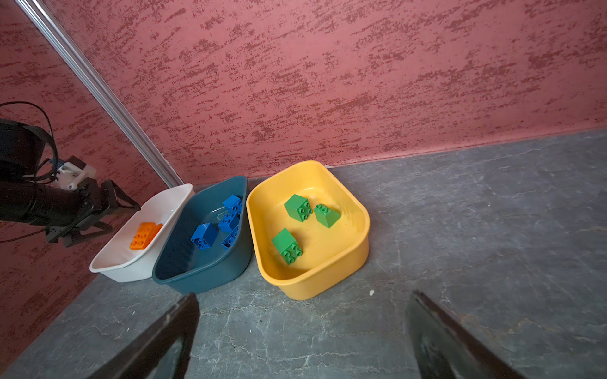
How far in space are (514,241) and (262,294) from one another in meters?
0.34

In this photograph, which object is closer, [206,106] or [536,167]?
[536,167]

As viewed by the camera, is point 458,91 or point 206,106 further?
point 206,106

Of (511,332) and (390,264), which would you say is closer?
(511,332)

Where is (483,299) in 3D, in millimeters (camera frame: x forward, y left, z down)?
(228, -197, 116)

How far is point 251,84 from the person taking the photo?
0.48 metres

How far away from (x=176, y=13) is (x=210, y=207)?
1.302 feet

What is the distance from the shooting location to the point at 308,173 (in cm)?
45.7

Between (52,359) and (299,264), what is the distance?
47.5 cm

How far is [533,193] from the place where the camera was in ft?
0.96

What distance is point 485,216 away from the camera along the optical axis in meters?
0.29

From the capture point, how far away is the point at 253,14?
1.299ft

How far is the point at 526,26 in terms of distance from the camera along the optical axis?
12.16 inches

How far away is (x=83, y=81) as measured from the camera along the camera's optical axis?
0.58 meters

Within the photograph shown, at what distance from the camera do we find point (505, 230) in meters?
0.27

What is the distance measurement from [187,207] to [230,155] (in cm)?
20.0

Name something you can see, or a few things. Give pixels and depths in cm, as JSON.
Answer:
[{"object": "yellow tub", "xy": [328, 282], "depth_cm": 27.8}]

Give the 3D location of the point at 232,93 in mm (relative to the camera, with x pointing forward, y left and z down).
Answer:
(509, 161, -202)
